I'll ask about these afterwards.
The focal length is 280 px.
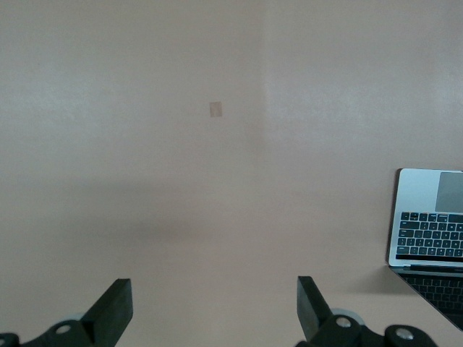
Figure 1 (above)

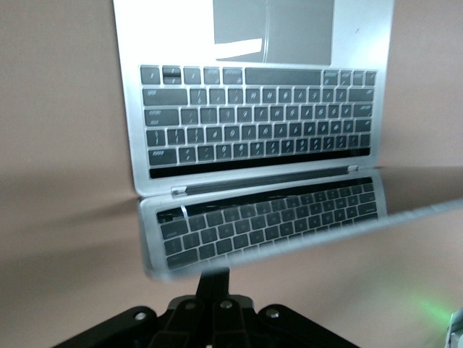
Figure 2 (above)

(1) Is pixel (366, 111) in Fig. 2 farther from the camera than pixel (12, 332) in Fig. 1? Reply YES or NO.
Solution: NO.
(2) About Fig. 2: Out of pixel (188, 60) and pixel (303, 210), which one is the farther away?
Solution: pixel (303, 210)
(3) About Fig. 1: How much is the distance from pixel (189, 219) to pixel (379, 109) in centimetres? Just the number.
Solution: 44.2
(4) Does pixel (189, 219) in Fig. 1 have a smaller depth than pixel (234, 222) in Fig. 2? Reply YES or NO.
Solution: NO.
